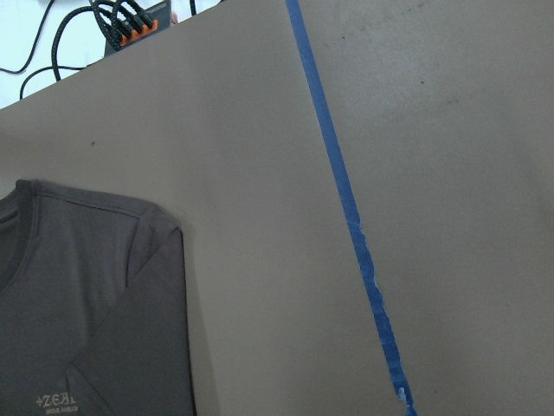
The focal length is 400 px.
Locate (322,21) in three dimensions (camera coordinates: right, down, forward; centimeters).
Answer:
(3.6, -15.1, 32.6)

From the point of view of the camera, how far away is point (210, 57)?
35.3cm

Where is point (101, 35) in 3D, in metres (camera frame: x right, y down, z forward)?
(-0.227, -0.219, 0.514)

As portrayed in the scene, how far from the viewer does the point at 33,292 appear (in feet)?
1.247

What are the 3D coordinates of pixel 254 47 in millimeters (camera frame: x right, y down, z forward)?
(-20, -136, 342)

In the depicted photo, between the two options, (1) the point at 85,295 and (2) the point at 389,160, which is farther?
(1) the point at 85,295

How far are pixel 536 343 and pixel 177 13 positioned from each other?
1.581ft

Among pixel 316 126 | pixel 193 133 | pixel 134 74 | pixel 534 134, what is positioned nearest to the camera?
pixel 534 134

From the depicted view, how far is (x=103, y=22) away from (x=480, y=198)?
420mm

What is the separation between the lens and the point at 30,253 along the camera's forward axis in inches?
15.22

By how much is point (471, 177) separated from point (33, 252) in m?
0.391

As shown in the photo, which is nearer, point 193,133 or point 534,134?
point 534,134

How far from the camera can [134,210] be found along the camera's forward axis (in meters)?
0.355

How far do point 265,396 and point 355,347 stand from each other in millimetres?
79

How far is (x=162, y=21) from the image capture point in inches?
18.21

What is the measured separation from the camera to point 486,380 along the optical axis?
26.0 cm

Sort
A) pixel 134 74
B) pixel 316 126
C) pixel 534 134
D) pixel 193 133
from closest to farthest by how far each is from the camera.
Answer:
pixel 534 134, pixel 316 126, pixel 193 133, pixel 134 74

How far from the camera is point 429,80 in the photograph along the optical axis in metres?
0.295

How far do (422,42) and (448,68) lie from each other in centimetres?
2.9

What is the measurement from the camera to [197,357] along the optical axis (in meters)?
0.324

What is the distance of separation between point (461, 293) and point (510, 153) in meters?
0.101

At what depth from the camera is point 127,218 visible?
35.6cm

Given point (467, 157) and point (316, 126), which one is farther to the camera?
point (316, 126)
